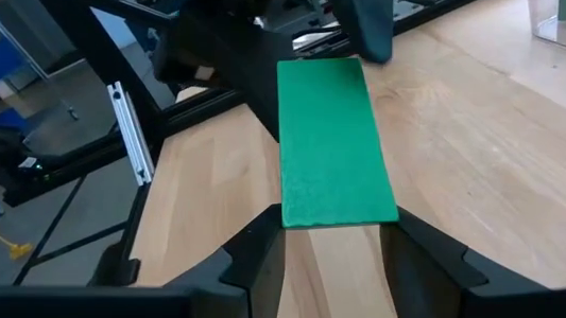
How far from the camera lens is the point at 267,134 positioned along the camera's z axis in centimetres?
42.5

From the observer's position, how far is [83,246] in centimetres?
193.5

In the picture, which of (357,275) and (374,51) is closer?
(374,51)

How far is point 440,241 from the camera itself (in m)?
0.077

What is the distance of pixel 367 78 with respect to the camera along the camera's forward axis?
43.3 centimetres

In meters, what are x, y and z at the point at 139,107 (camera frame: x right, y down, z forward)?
(-0.208, -0.075, 0.512)

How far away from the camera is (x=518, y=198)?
0.224 metres

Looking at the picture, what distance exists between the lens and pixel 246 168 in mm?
388

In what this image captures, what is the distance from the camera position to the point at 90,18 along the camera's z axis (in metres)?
0.443

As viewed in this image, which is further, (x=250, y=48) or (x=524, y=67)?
(x=524, y=67)

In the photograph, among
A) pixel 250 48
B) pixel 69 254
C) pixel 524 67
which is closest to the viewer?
pixel 250 48

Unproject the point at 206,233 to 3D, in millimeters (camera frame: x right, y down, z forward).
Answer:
(-71, 70, 328)

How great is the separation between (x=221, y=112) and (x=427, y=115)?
1.013ft

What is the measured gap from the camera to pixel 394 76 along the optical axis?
1.347 feet

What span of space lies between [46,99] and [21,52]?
59.2 cm

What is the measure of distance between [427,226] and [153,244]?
0.316 meters

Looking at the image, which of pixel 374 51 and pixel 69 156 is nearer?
pixel 374 51

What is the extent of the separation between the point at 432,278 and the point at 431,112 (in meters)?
0.293

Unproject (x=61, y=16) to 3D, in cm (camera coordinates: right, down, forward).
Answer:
(-27.1, -17.5, 43.3)

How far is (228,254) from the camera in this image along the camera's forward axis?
0.072 metres

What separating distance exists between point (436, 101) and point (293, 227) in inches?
12.06

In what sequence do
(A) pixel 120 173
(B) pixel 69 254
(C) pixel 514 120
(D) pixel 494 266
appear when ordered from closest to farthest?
(D) pixel 494 266 < (C) pixel 514 120 < (B) pixel 69 254 < (A) pixel 120 173

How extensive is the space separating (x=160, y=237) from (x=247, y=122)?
0.192m
